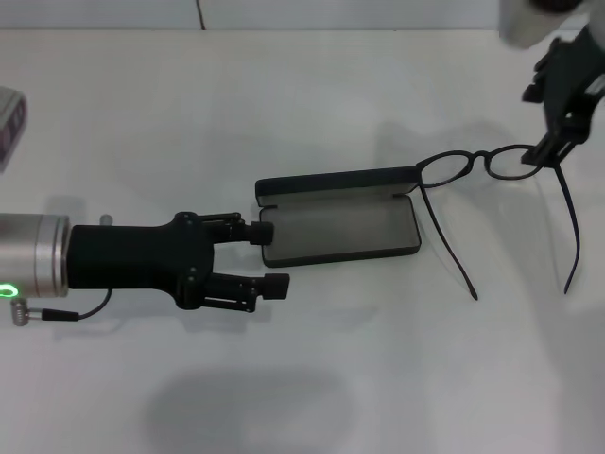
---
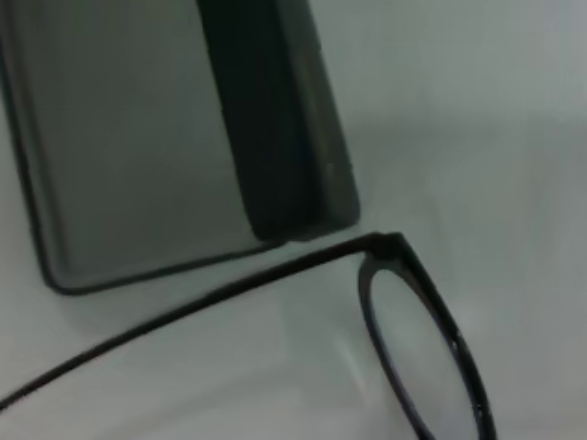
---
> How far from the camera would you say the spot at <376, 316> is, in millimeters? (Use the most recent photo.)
330 mm
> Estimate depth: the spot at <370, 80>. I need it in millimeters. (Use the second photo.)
333 mm
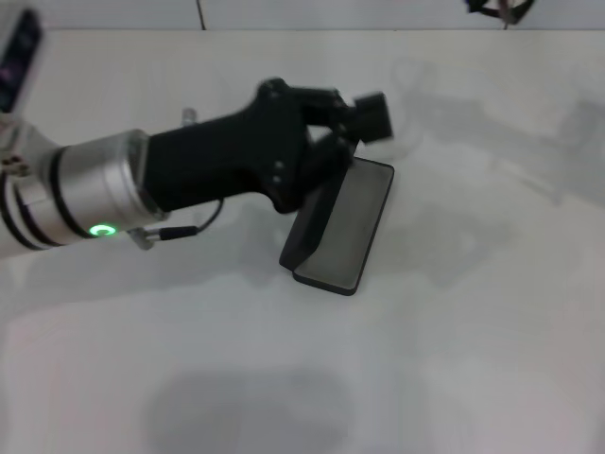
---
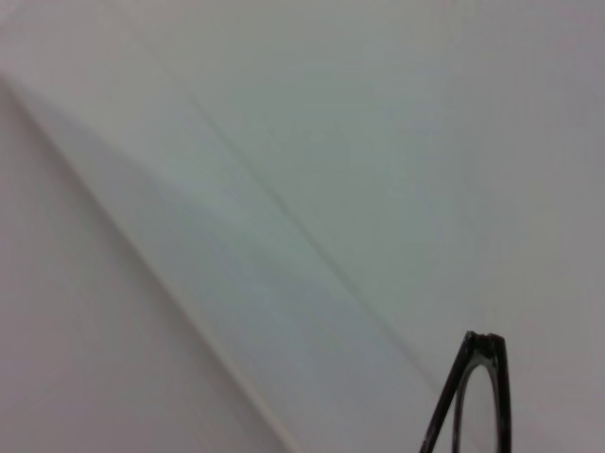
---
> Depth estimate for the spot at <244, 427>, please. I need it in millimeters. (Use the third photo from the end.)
315 mm
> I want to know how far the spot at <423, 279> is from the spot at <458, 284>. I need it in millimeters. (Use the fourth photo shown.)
34 mm
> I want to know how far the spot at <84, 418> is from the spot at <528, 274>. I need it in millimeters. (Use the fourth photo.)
588 mm
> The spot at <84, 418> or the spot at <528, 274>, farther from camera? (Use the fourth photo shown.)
the spot at <84, 418>
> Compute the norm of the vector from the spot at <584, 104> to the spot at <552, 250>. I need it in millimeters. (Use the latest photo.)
106 mm
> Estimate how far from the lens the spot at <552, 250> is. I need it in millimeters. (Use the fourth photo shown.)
426 mm
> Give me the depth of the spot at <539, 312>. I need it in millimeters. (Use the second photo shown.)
343 mm
